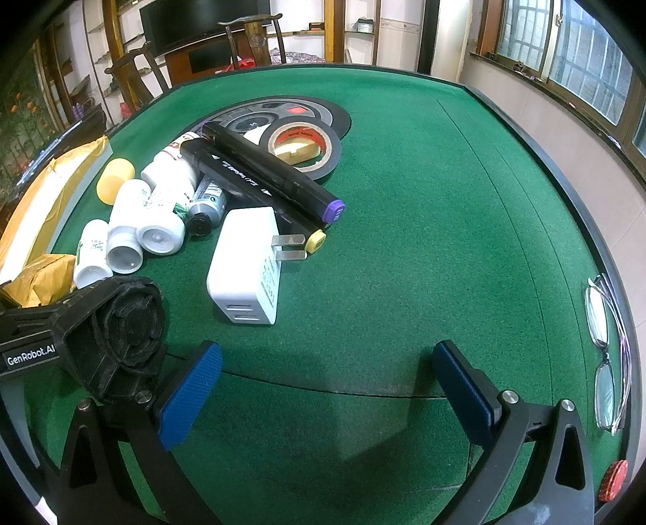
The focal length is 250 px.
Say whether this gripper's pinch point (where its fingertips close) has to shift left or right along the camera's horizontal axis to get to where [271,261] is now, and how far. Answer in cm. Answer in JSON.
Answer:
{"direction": "left", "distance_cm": 2.5}

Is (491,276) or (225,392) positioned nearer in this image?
(225,392)

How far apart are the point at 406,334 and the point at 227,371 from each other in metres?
0.09

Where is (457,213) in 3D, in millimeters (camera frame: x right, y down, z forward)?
(102, -46, 168)

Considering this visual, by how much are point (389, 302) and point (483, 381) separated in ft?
0.22

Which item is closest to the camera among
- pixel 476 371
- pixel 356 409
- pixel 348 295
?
pixel 476 371

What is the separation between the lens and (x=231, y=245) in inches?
3.85

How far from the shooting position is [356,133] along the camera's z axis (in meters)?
0.23

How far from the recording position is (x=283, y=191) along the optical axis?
13.9 centimetres

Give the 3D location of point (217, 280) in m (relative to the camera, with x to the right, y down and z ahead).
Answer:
(-0.041, 0.003, 0.090)

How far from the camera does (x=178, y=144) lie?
0.17 m

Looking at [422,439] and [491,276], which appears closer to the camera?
[422,439]

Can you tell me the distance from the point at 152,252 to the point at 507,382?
0.23 m

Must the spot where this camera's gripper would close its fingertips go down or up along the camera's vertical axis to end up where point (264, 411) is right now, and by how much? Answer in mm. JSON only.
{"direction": "down", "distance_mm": 28}

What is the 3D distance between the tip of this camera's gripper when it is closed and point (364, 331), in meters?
0.02

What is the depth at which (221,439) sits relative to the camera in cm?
9.1

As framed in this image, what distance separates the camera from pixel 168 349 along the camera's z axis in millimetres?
115

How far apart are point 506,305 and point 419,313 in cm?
6.5

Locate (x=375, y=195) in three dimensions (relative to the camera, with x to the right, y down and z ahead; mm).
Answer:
(38, -57, 176)

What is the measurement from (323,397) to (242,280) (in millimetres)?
64

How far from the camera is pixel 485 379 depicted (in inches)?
2.91

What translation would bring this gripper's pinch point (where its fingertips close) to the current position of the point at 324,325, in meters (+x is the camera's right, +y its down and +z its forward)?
(-0.001, -0.010, -0.005)

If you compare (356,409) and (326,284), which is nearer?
(356,409)

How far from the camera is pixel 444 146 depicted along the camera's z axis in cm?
22.6

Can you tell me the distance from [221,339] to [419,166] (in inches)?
8.24

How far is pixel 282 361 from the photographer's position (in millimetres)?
114

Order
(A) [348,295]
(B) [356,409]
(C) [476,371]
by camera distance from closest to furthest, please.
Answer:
1. (C) [476,371]
2. (B) [356,409]
3. (A) [348,295]
